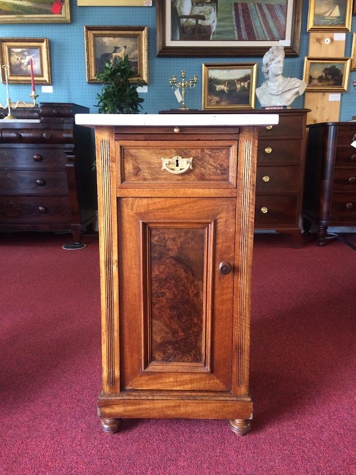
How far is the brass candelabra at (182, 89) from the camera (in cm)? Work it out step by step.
Edge pixels: (183, 70), (183, 110)
Real size ≈ 36.9 cm
Size in the image = 110 - 70 = 40 px
Focal length ≈ 390 px
Depth = focal length × real size / size in the image = 390 × 36.9 / 40 = 359.8 cm
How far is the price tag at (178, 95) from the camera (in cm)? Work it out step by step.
Edge pixels: (175, 89), (180, 102)
Real size ≈ 13.9 cm
Size in the image = √((180 - 175)² + (102 - 89)²) = 14 px
Depth = focal length × real size / size in the image = 390 × 13.9 / 14 = 387.2 cm
